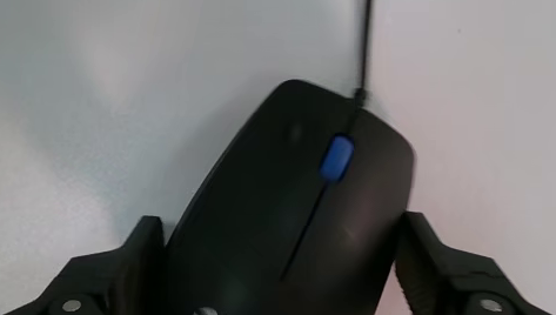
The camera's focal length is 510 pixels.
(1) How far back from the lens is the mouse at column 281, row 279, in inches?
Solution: approx. 5.0 in
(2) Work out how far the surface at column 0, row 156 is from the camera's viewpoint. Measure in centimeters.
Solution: approx. 15.4 cm
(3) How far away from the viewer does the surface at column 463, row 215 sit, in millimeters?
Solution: approx. 164 mm
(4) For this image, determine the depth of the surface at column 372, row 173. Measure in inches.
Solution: approx. 5.6 in
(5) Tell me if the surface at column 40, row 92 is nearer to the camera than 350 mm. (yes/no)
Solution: yes
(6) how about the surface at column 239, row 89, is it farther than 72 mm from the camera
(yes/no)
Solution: yes
